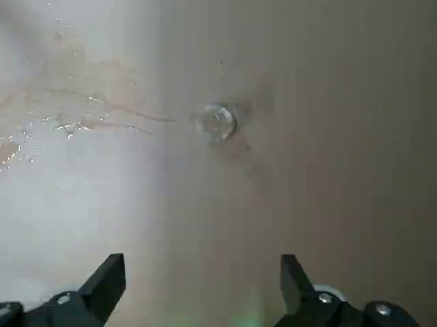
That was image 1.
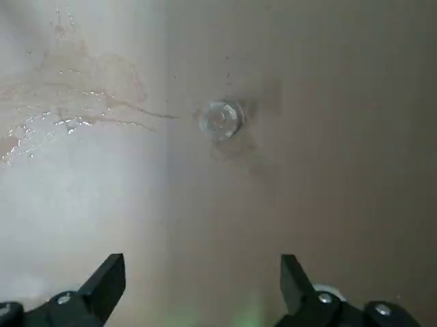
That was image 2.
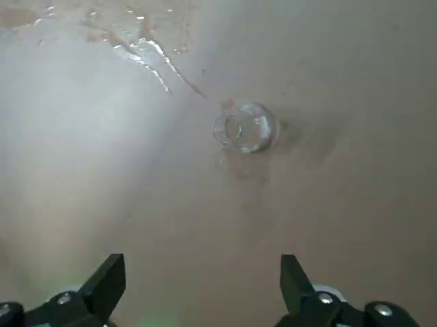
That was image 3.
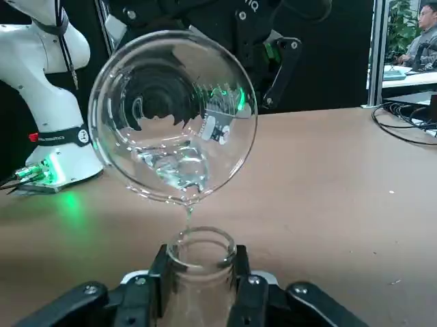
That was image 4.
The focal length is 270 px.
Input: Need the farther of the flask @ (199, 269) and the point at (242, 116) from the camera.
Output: the point at (242, 116)
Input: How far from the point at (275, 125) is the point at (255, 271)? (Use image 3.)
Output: 10.7 inches
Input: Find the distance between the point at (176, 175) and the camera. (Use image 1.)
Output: 24.5 inches
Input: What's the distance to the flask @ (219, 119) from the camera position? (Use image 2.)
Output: 23.1 inches
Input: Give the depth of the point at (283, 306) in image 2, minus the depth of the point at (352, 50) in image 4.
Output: -17.7 inches
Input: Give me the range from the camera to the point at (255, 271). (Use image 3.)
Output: 19.3 inches
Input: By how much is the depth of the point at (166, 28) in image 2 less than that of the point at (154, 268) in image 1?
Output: 3.6 inches
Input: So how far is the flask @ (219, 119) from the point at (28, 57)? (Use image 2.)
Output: 17.9 inches
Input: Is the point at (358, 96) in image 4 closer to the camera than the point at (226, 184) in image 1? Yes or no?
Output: no
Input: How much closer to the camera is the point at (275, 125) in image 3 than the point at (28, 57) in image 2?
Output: 5.8 inches
